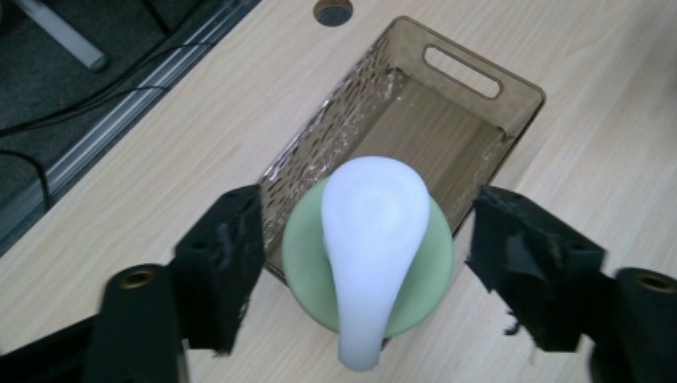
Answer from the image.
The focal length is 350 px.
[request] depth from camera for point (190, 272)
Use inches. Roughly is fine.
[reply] 3
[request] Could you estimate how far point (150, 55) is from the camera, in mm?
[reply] 1193
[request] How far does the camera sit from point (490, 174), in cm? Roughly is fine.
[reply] 29
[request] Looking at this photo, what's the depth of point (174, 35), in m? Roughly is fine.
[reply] 1.21
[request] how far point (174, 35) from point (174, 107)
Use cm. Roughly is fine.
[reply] 100
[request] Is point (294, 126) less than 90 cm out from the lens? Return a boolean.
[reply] True
